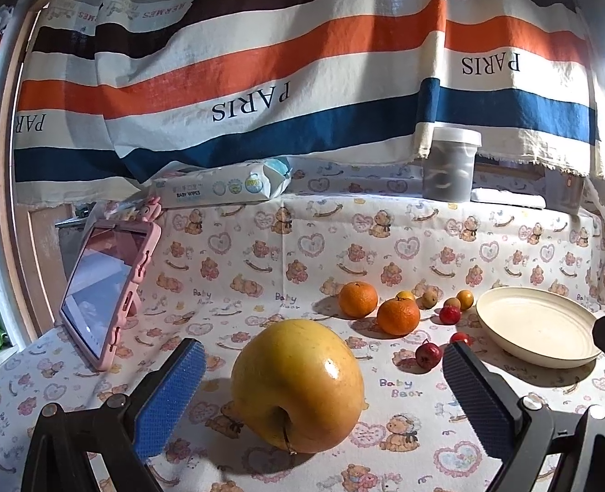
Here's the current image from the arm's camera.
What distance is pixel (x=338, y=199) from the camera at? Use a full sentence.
From the lens, pixel (x=338, y=199) is about 0.373m away.
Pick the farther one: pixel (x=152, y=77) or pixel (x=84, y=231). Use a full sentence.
Looking at pixel (x=152, y=77) and pixel (x=84, y=231), the one further back is pixel (x=84, y=231).
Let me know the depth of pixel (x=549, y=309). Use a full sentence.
Pixel (x=549, y=309) is at a depth of 0.288m.
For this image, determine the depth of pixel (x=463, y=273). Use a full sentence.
The camera sees pixel (x=463, y=273) at a depth of 0.364m.
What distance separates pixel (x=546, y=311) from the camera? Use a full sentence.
The camera's distance to pixel (x=546, y=311) comes out to 0.284m.
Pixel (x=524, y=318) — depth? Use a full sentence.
Relative to the camera, pixel (x=524, y=318) sits at a depth of 0.278m.
